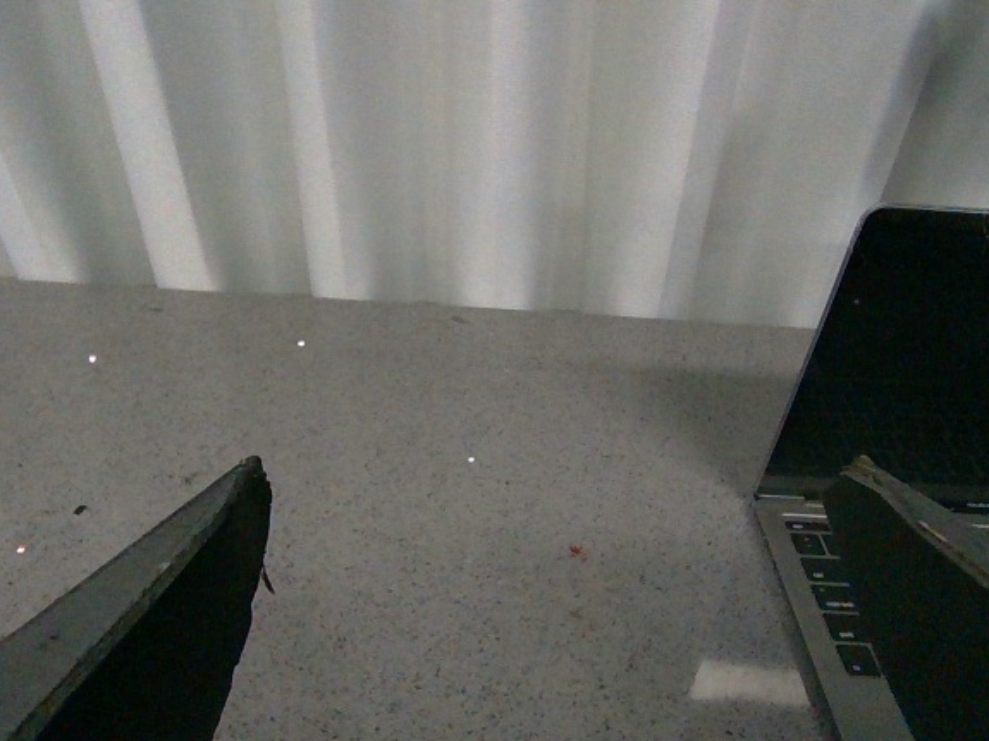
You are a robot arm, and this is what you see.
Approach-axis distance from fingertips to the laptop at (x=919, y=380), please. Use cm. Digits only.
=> 22.5
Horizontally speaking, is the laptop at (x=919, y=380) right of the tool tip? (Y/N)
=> Y.
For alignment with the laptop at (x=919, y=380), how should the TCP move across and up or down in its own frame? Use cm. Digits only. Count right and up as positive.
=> 22.1, -13.1
